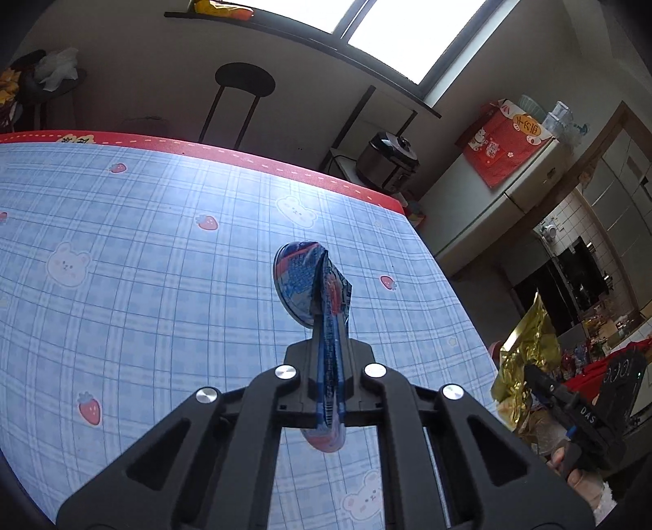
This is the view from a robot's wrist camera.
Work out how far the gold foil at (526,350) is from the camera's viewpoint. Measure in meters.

0.168 m.

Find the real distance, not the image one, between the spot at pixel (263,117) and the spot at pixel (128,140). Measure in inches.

I get 36.2 in.

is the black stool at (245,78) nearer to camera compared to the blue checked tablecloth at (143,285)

No.

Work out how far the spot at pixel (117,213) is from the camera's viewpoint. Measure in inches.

Roughly 8.8 in from the viewpoint.

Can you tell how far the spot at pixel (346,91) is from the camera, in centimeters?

It's roughly 105.1 cm from the lens.

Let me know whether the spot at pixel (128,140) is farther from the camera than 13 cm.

Yes.

